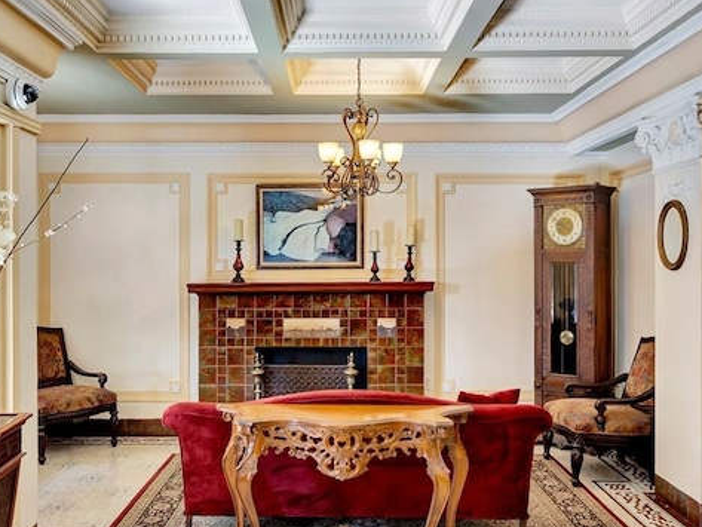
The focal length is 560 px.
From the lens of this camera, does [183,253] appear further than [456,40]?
Yes

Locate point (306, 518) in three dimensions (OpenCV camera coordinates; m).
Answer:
(-0.26, 1.49, 3.24)

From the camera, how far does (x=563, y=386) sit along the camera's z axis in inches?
193

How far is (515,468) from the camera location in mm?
2863

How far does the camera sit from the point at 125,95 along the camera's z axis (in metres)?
4.42

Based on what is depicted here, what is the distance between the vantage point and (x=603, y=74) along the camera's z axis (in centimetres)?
406

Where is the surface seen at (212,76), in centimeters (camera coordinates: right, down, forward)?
(-107, -145, 436)

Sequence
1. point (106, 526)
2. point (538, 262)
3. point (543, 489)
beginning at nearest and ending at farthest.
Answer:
1. point (106, 526)
2. point (543, 489)
3. point (538, 262)

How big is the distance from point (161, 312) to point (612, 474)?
402 cm

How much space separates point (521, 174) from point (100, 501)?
4.38 metres

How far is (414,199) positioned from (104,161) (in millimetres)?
2910

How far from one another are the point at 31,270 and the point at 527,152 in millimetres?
4251

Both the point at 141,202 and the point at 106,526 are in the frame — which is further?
the point at 141,202

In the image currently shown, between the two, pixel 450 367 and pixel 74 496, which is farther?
pixel 450 367

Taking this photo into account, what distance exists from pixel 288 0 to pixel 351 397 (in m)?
2.18

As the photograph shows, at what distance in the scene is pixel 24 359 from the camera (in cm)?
274

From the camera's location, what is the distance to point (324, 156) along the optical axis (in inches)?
138

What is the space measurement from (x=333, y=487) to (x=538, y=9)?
2.95 metres

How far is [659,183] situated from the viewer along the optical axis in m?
3.70

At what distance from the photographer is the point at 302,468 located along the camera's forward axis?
2838mm

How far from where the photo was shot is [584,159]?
5.31 meters

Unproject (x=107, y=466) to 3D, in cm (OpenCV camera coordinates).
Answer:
(-189, 158, 427)

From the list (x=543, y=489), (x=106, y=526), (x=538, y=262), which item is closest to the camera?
(x=106, y=526)
